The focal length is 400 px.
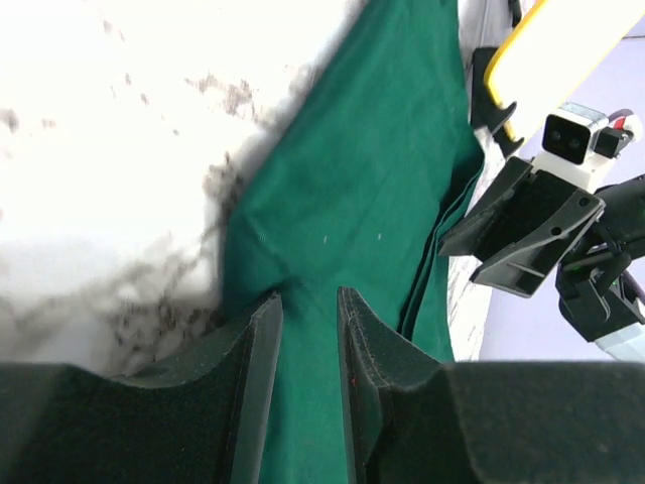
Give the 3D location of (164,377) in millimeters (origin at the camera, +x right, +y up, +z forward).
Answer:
(-28, -22, 67)

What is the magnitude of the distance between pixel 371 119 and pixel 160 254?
11.9 cm

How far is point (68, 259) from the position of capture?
0.086m

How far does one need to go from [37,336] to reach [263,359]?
0.058 m

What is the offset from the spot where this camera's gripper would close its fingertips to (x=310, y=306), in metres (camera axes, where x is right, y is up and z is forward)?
(0.001, -0.007, 0.021)

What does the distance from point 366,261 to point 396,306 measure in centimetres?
7.8

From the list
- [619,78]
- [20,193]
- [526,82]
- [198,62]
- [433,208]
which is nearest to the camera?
[20,193]

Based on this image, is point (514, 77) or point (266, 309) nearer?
point (266, 309)

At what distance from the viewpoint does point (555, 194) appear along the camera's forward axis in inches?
13.50

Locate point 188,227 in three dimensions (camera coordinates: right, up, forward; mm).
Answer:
(-39, 6, 113)

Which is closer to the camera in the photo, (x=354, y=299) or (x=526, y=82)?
(x=354, y=299)

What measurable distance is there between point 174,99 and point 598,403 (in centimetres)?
10.5

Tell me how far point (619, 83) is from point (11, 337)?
37.44 inches

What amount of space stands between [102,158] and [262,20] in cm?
6.7

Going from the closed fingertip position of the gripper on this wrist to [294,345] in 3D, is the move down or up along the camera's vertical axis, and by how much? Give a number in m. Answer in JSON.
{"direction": "down", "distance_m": 0.022}

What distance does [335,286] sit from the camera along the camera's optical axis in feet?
0.613

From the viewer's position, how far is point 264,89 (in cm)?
12.8

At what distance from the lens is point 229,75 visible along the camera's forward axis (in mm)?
114

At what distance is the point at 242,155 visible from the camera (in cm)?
12.5

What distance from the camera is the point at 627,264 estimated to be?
1.255 feet

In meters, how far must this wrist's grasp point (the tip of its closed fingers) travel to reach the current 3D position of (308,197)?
0.038

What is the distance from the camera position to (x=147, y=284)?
0.104 metres

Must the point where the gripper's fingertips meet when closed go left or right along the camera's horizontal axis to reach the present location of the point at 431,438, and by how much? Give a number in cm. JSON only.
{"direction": "right", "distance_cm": 1.9}

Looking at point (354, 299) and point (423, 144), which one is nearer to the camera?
point (354, 299)

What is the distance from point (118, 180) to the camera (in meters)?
0.092

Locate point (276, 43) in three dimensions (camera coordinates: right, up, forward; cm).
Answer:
(-1.6, 6.6, 12.8)

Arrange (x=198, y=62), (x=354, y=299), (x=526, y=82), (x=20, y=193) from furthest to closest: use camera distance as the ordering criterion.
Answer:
(x=526, y=82) → (x=354, y=299) → (x=198, y=62) → (x=20, y=193)
